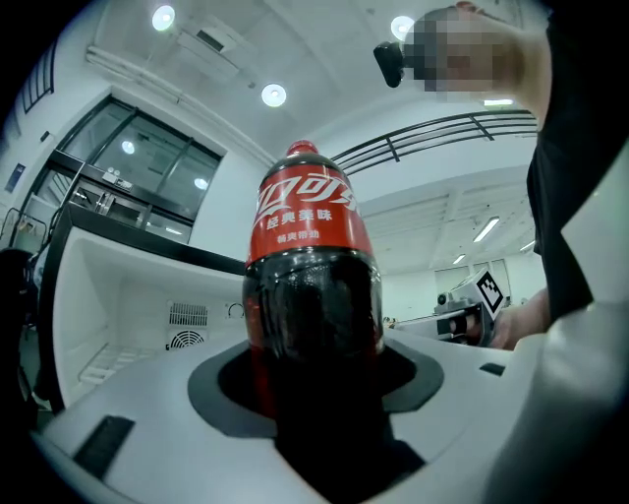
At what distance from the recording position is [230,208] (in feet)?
10.953

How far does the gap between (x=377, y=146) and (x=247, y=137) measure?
345.9 centimetres

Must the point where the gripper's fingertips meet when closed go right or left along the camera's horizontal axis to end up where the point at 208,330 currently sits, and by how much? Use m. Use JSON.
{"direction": "left", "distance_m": 0.295}

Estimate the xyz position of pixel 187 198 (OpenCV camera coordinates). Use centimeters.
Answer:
(-304.2, -133.0, 272.4)

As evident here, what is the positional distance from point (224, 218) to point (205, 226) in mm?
511

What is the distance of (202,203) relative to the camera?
9.185ft

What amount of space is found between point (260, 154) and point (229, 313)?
4.982m

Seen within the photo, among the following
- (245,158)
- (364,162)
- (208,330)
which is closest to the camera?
(208,330)

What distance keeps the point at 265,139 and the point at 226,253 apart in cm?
363.2

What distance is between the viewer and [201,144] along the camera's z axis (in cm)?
292.5

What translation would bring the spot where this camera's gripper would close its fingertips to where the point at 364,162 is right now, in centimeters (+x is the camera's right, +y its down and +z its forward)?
(92.0, -184.6, 244.7)

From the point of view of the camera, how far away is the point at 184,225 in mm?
2639

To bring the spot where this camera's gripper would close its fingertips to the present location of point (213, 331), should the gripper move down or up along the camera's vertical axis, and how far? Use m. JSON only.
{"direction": "down", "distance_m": 0.155}

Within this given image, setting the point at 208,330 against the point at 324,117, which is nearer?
the point at 208,330

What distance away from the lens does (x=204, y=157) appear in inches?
120.87

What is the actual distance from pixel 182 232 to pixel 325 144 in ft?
14.022

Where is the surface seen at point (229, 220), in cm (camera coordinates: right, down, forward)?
(-212.8, -82.7, 329.0)

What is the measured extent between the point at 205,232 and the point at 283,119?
12.040 feet

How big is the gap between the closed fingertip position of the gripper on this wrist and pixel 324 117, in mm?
4918

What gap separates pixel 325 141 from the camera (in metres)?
3.642

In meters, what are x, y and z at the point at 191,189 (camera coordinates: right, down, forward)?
(-3.043, -1.587, 2.807)

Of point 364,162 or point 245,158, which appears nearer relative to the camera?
point 364,162

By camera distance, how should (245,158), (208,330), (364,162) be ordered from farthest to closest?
1. (245,158)
2. (364,162)
3. (208,330)

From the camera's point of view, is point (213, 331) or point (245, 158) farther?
point (245, 158)

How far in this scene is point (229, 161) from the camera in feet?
11.025

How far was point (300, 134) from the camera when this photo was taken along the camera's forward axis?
370.7cm

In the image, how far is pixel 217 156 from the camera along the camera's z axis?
336.8 cm
